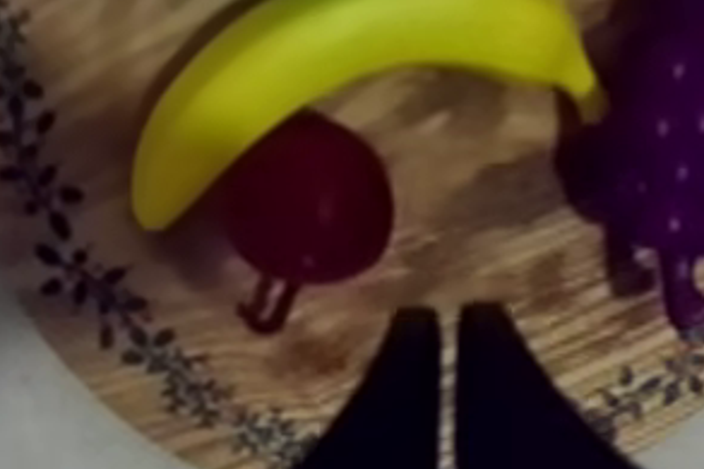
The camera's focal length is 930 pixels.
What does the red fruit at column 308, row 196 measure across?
Maybe 5.0 cm.
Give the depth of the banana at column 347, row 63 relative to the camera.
The depth is 26.3 cm.
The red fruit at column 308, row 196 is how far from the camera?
Its depth is about 26.3 cm.
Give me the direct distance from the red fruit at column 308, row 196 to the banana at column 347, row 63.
The distance is about 3.9 cm.
